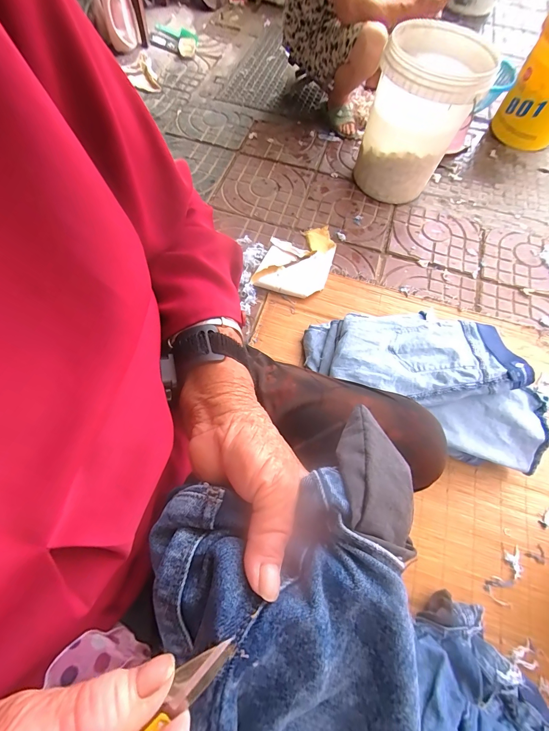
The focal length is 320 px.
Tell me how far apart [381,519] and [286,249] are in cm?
94.1

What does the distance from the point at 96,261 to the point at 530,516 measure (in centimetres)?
95.3

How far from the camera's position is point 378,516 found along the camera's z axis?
17.5 cm

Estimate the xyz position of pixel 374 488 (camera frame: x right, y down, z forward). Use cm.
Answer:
(5.7, 7.0, 18.0)

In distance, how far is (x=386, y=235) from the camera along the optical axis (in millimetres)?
1060

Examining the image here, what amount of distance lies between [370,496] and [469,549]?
2.322 ft

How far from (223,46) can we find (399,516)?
1.887 meters

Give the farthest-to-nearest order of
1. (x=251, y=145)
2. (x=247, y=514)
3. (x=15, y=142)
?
(x=251, y=145), (x=247, y=514), (x=15, y=142)

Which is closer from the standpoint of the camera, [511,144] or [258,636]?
[258,636]

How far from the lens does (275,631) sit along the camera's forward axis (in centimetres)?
15.2

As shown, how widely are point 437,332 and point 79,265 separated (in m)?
0.786

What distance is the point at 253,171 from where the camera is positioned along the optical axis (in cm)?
113.6

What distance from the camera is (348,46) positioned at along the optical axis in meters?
0.881

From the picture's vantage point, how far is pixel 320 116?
4.043 ft

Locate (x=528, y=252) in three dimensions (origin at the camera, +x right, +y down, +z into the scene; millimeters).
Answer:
(829, -370, 1029)

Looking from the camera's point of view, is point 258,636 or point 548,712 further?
point 548,712

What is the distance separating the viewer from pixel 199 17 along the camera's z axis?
1.361 metres

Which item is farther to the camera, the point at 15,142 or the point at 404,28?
the point at 404,28

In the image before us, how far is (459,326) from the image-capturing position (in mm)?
763

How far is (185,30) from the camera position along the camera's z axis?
1.291 metres

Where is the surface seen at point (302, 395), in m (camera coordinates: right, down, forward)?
(0.033, 0.035, 0.373)

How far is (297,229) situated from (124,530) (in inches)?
40.67

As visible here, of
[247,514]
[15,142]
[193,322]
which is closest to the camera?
[15,142]
